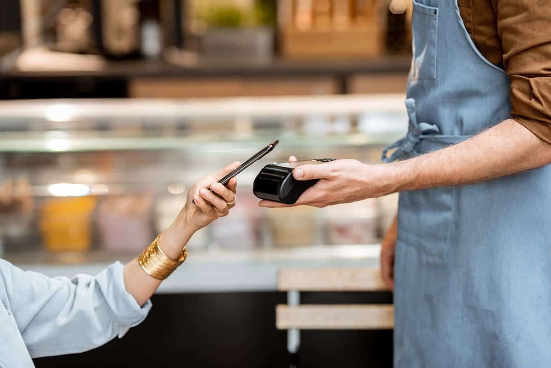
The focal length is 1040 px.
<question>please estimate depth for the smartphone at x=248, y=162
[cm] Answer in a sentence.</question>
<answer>Measured from the camera, the smartphone at x=248, y=162 is 141 cm away.</answer>
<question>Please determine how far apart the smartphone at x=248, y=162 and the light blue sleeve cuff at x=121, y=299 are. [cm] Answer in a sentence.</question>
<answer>The 3D distance between the smartphone at x=248, y=162 and the light blue sleeve cuff at x=121, y=299 comes to 29 cm.</answer>
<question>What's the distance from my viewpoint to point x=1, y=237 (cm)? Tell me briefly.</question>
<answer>The range from the camera to point x=1, y=237 is 220 cm.</answer>
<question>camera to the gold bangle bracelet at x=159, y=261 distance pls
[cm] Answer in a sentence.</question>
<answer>The camera sees the gold bangle bracelet at x=159, y=261 at a depth of 151 cm.</answer>
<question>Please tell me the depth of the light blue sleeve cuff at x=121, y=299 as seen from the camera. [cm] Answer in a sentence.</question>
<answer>The light blue sleeve cuff at x=121, y=299 has a depth from the camera of 151 cm.</answer>
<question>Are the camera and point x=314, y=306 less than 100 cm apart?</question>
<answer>No</answer>
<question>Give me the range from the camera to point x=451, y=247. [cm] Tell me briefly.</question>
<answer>Point x=451, y=247 lies at roughly 154 cm from the camera.</answer>
